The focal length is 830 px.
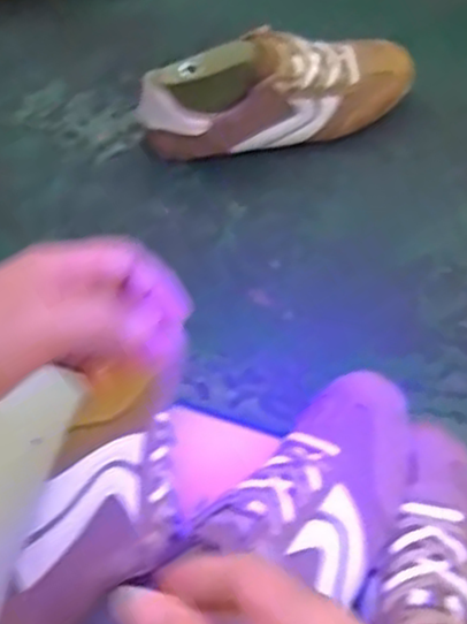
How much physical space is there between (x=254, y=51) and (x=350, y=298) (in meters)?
0.221

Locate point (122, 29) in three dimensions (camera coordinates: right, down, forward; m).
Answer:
(-0.108, -0.277, 0.814)

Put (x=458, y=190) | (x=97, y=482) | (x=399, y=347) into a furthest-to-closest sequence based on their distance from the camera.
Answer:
(x=458, y=190) > (x=399, y=347) > (x=97, y=482)

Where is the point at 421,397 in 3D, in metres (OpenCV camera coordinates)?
(0.147, 0.066, 0.645)

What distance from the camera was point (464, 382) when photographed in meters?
0.666

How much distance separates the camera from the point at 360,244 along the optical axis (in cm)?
71.1

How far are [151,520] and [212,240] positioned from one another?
28.4 cm

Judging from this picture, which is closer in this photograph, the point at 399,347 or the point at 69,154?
the point at 399,347

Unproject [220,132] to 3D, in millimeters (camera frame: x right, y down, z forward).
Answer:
(-11, -155, 718)

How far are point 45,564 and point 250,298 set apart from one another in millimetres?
286

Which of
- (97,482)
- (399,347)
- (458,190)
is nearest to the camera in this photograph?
(97,482)

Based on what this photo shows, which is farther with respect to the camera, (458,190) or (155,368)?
(458,190)

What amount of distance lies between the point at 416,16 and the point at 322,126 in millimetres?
185

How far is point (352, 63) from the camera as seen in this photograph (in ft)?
2.428

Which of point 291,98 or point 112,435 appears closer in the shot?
point 112,435

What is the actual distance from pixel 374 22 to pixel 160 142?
259mm

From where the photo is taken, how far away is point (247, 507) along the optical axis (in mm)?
485

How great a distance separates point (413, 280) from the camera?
0.703 metres

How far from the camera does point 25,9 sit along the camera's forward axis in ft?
2.721

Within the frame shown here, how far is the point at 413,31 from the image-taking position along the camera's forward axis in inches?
32.14

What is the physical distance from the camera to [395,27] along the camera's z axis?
0.812 metres

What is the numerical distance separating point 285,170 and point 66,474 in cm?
36.6

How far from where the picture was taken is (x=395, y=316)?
686 mm
